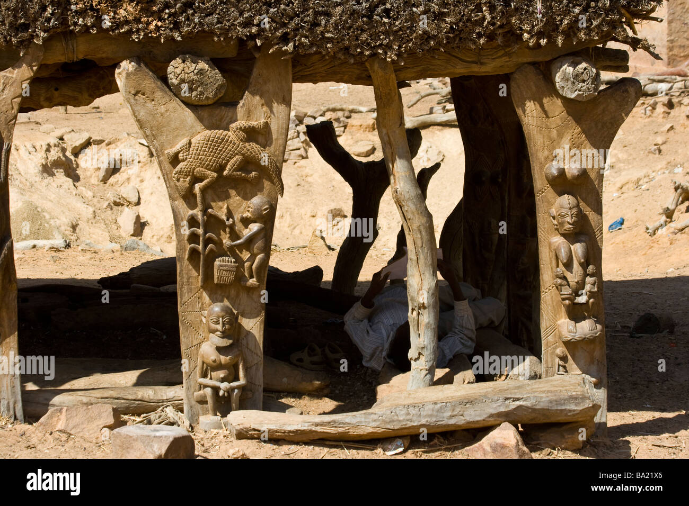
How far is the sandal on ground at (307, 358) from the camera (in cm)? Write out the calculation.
Opposite edges: (289, 358), (324, 358)
Physical span ~ 34.1 cm
Span in the image = 324 - 289 = 35 px
Focal length ~ 780 px
Distance from the camera = focal length * physical span / span in the image = 780 * 34.1 / 35 = 759.9 cm
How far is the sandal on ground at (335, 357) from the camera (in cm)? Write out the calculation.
Opposite edges: (334, 343), (334, 369)
Physical span ~ 24.5 cm
Span in the image = 369 - 343 = 26 px
Distance from the camera = focal length * physical span / span in the image = 780 * 24.5 / 26 = 735.0 cm
